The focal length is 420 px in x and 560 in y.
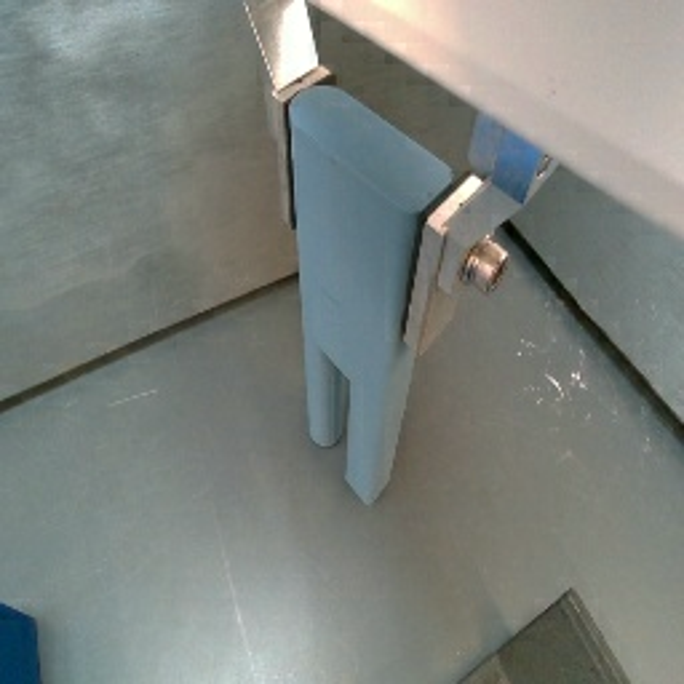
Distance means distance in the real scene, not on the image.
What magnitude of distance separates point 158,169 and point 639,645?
0.322 meters

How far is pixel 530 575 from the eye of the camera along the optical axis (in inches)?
8.16

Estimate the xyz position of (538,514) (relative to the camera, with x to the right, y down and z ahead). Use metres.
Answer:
(0.109, 0.068, 0.221)

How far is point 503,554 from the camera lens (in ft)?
0.696

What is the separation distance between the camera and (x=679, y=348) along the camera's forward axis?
0.783 feet

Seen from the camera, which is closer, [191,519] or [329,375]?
[329,375]

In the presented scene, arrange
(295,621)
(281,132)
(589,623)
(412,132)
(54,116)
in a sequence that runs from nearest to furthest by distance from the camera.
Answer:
(281,132) → (589,623) → (295,621) → (54,116) → (412,132)

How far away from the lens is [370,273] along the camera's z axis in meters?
0.127

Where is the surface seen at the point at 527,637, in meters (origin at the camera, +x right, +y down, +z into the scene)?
(0.083, 0.094, 0.177)

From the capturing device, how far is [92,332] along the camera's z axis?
0.861 ft

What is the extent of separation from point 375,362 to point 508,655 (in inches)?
4.75

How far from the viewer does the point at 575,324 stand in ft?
0.923

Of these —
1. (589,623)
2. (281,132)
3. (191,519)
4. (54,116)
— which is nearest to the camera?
(281,132)

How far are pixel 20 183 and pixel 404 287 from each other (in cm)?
24.4

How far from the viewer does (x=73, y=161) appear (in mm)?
249

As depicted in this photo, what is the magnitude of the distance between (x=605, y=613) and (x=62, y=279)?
32.7cm

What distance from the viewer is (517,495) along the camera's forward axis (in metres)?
0.227

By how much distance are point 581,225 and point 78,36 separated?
0.329m

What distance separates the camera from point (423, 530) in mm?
219

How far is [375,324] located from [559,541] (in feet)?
0.500

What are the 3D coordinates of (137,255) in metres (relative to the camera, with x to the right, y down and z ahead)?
(-0.125, -0.043, 0.265)

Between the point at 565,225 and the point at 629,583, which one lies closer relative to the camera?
the point at 629,583

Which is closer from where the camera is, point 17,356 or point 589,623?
point 589,623
